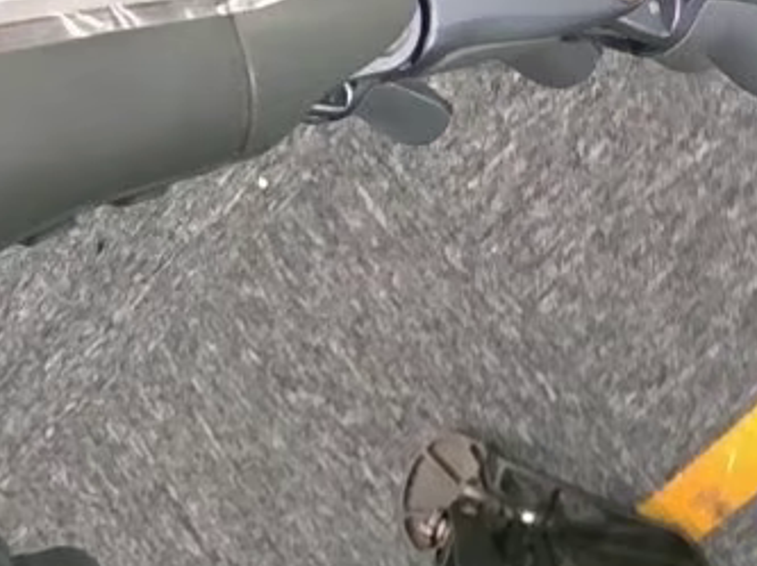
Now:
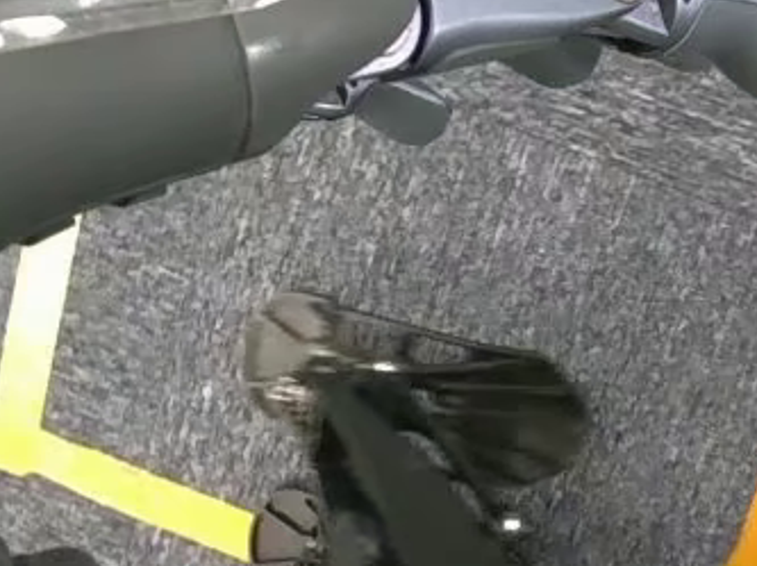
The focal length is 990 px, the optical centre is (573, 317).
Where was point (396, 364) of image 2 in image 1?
[538, 516]
